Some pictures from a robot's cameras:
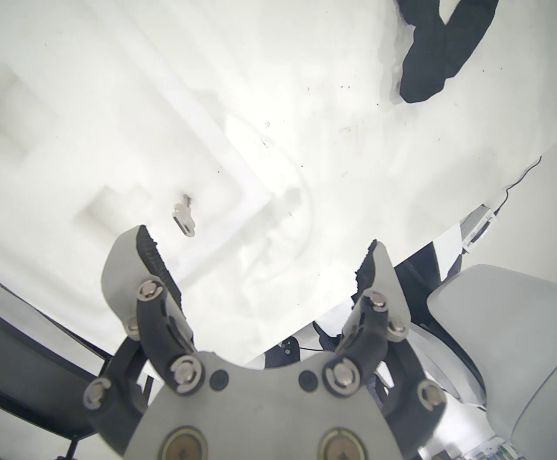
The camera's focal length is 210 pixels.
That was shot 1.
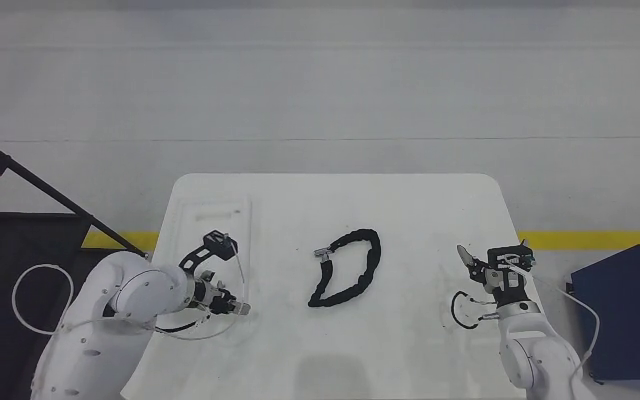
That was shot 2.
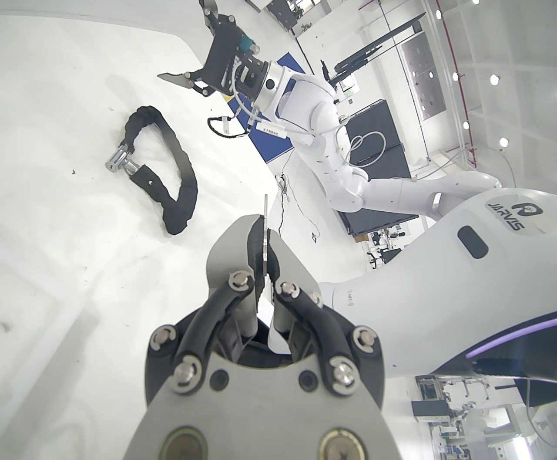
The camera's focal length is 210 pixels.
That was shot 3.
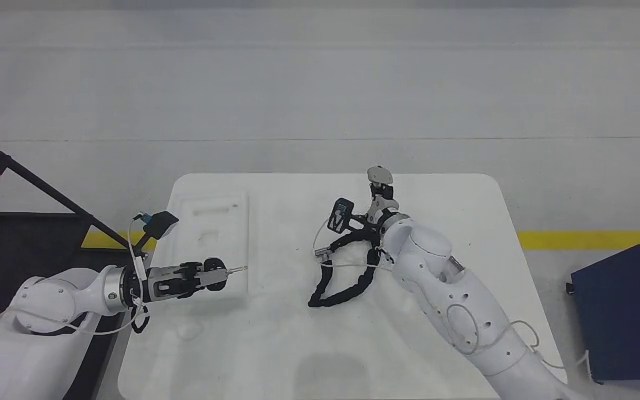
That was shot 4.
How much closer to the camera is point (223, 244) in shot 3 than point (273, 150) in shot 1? 3.2 inches
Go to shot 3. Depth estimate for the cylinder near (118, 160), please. approx. 12.3 inches
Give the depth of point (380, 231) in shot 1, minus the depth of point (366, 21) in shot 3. -160.3 inches
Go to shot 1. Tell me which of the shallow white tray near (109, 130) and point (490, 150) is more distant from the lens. point (490, 150)
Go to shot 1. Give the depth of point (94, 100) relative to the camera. approx. 4.7 inches
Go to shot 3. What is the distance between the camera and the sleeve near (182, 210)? approx. 14.6 inches
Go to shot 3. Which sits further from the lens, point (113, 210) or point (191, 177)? point (191, 177)
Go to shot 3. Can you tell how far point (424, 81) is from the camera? approx. 170.0 inches
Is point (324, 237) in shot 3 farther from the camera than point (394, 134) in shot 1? yep
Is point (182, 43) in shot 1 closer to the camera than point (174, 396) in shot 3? nope
